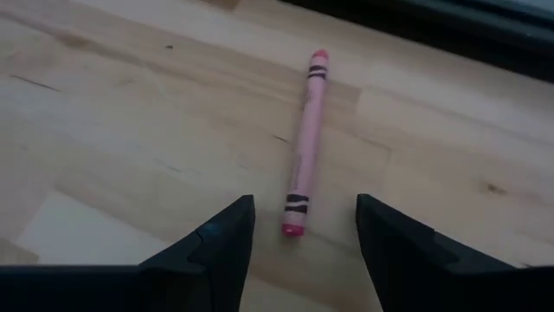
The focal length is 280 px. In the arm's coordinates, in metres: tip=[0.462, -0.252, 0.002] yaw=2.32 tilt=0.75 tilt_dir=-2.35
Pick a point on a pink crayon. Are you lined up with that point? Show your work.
Pink crayon: pixel (304, 143)
Going straight down, the gripper lands at: (306, 205)
Error right in the picture ≈ 0.000 m
Error up in the picture ≈ 0.026 m
Picture right, in the arm's axes = (cos(yaw), sin(yaw)) = (cos(2.32), sin(2.32)) = (-0.681, 0.732)
Picture up, in the arm's axes = (-sin(yaw), cos(yaw)) = (-0.732, -0.681)
Move = error right · picture right + error up · picture up = 0.000 · (-0.681, 0.732) + 0.026 · (-0.732, -0.681) = (-0.019, -0.018) m
Target = tip + move = (0.462, -0.252) + (-0.019, -0.018) = (0.443, -0.270) m
Distance to move = √((-0.019)² + (-0.018)²) = 0.026 m
Lined up (within 0.02 m)? 0.026 ≥ 0.02, so no
